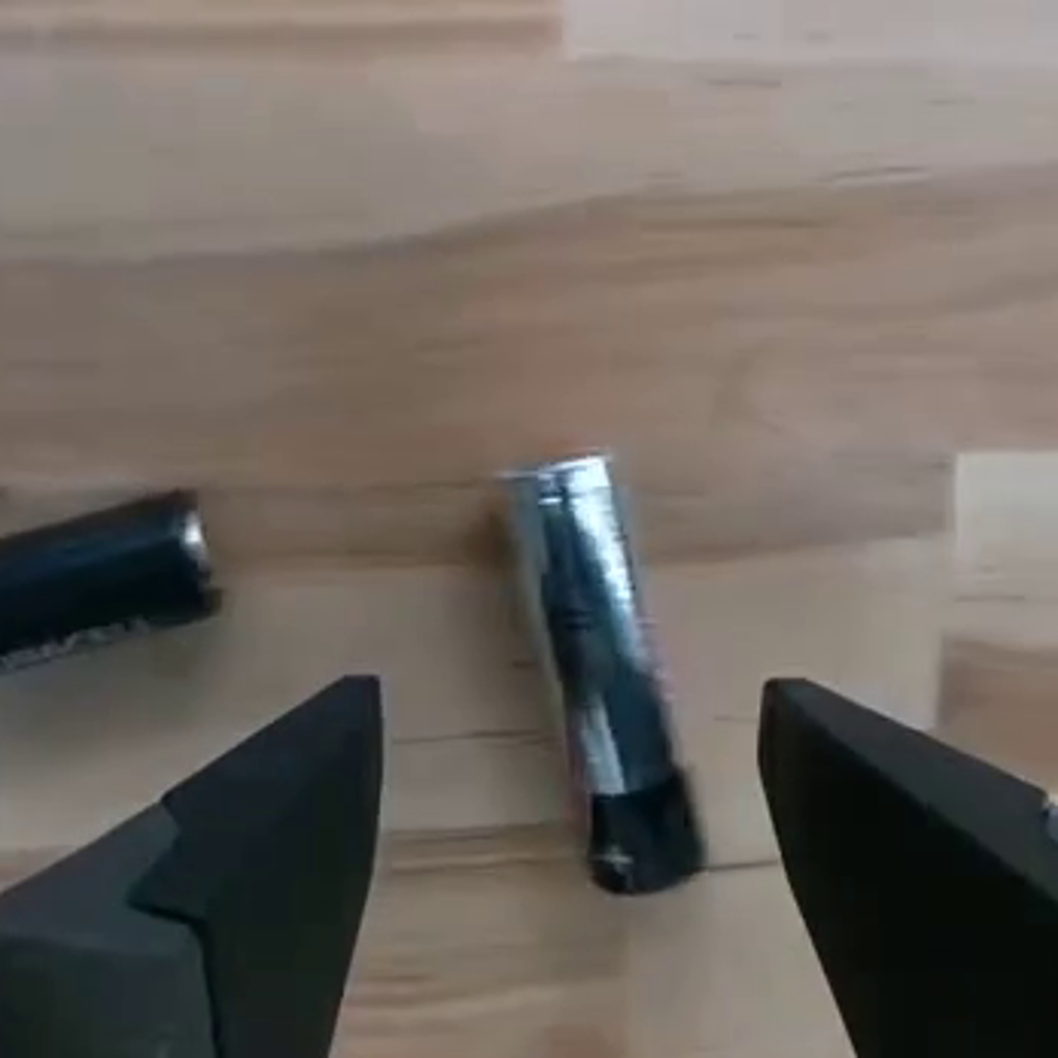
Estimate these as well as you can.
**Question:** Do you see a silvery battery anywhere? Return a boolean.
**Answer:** true

